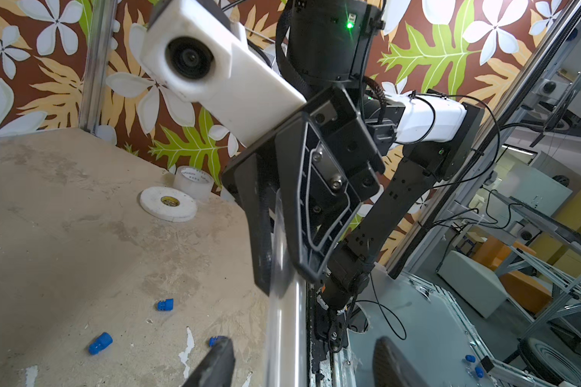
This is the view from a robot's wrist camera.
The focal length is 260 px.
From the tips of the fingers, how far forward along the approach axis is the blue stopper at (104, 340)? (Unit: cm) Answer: 14.6 centimeters
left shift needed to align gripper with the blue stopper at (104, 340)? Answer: yes
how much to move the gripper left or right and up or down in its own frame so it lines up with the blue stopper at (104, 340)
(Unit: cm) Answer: left 24.2 centimeters, then down 18.7 centimeters
